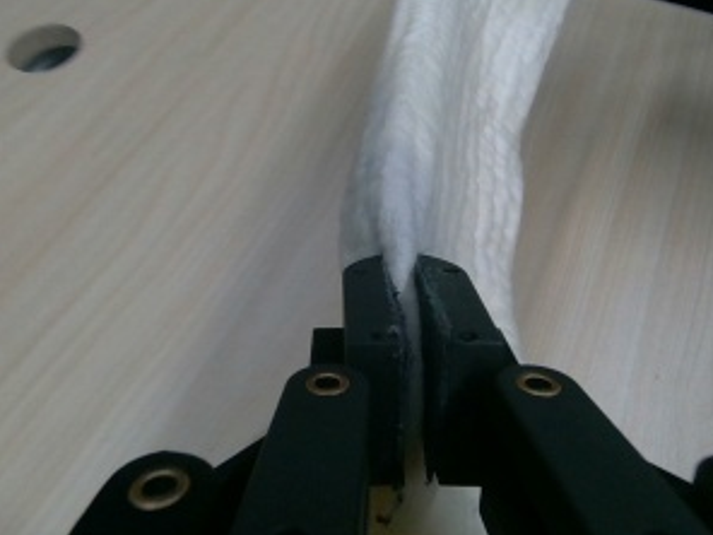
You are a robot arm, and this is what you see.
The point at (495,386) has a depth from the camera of 2.8in.
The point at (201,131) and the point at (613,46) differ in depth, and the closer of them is the point at (201,131).
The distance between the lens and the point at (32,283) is 10.3in.
